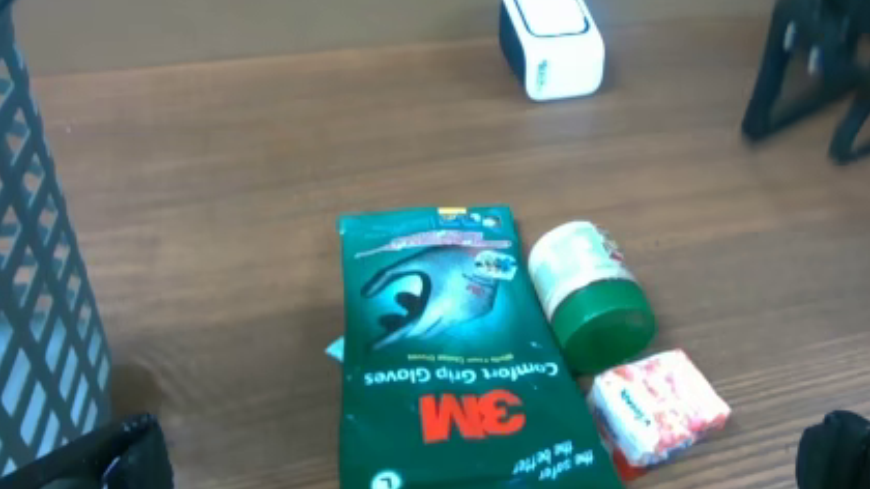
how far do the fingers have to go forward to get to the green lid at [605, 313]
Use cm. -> Close to 27.5 centimetres.
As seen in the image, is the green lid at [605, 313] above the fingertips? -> Yes.
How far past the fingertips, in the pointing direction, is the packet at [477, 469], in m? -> Roughly 0.175 metres.
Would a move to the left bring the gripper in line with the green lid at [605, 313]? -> no
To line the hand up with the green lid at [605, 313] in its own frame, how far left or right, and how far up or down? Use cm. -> The gripper should go 6.8 centimetres to the right and 16.9 centimetres down.
